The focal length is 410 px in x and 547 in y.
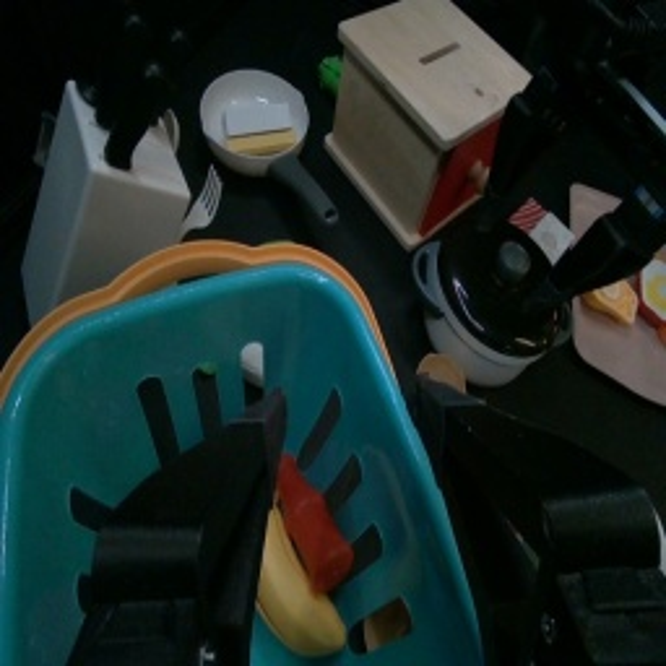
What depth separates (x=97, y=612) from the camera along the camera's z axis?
69 millimetres

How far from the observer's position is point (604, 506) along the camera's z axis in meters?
0.072

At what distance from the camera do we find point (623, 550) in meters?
0.071

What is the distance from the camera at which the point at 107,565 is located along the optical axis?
6.9cm

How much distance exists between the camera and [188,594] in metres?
0.069

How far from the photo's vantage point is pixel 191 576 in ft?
0.226

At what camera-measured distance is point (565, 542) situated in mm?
70

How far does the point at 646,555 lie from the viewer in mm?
71

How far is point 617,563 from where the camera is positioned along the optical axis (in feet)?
0.232
